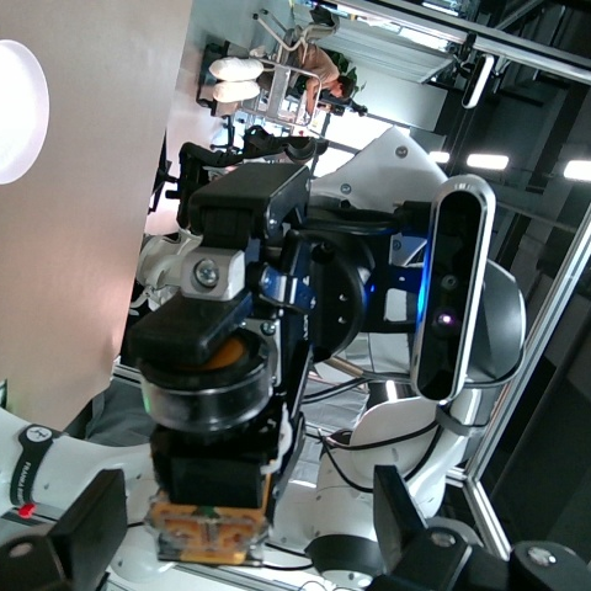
[request] Tell me how far the end effector's fingertips are from the orange switch located at x=207, y=531.
[reply] approx. 3.7 cm
